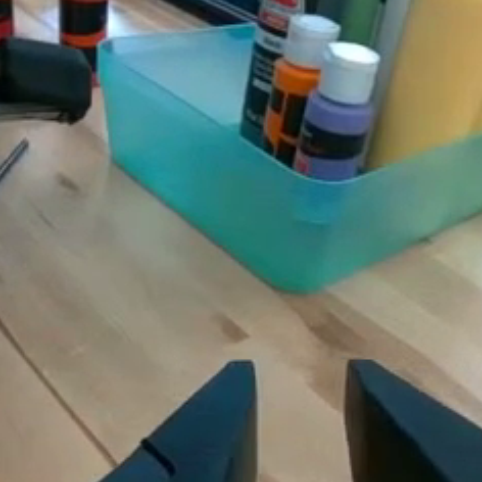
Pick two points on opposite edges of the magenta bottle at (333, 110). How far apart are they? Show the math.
True size ≈ 3.2 cm
Endpoints: (308, 105), (372, 118)
Size in the image = sqrt((372 - 308)^2 + (118 - 105)^2) = 65 px
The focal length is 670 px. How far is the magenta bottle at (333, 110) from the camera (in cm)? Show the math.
Depth = focal length * true size / size in the image = 670 * 3.2 / 65 = 33.0 cm
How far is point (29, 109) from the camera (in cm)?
28.7
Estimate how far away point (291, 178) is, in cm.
28.5
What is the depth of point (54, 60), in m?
0.284
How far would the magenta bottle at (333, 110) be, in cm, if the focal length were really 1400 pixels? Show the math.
Depth = focal length * true size / size in the image = 1400 * 3.2 / 65 = 68.9 cm
